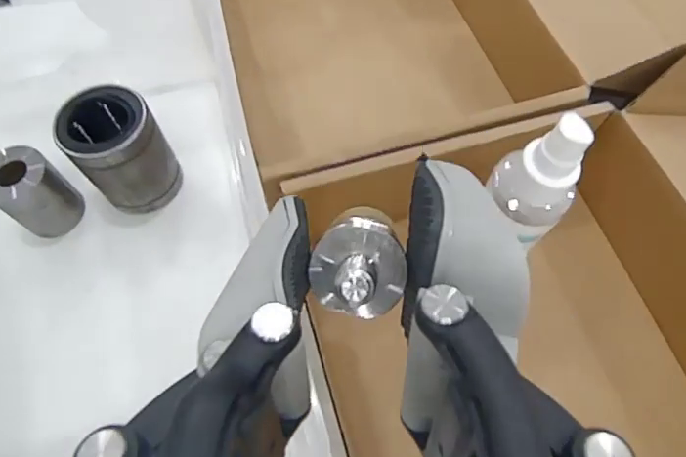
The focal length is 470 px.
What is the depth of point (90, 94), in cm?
26.8
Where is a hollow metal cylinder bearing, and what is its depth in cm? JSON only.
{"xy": [129, 155], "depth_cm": 26.0}
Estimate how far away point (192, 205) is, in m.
0.318
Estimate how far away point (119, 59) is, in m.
0.323
